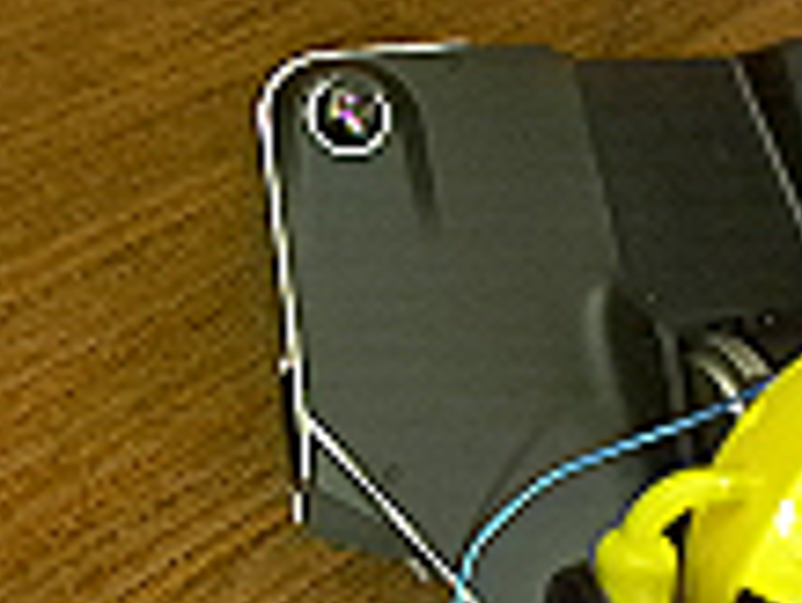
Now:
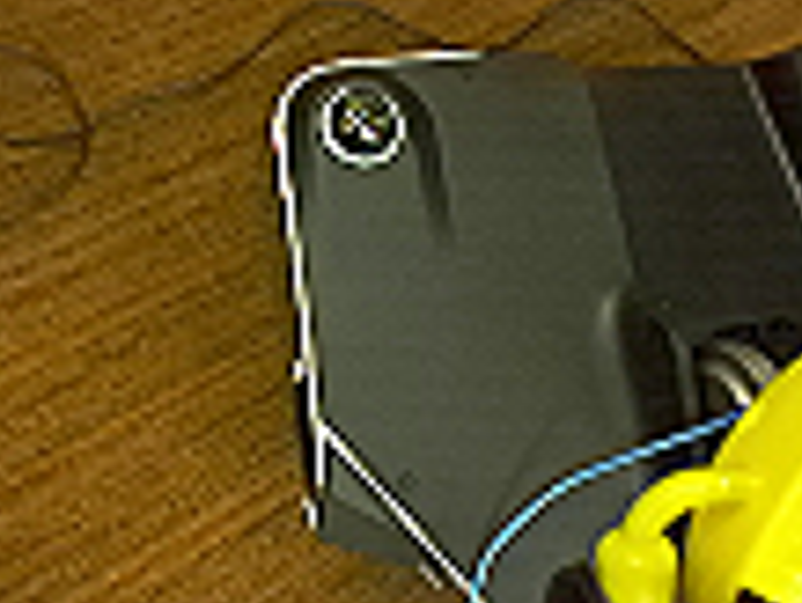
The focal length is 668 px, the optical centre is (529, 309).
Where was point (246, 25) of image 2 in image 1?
out of view
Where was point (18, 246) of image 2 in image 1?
out of view
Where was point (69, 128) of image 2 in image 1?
out of view
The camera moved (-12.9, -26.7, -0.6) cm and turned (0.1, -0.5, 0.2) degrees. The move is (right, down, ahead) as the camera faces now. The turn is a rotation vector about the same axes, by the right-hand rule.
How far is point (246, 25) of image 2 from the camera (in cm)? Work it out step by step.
Match in image 1: out of view, so can't triangulate
Depth by eye ≈ 71.6 cm
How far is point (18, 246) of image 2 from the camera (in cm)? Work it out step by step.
Match in image 1: out of view, so can't triangulate
Depth by eye ≈ 64.1 cm
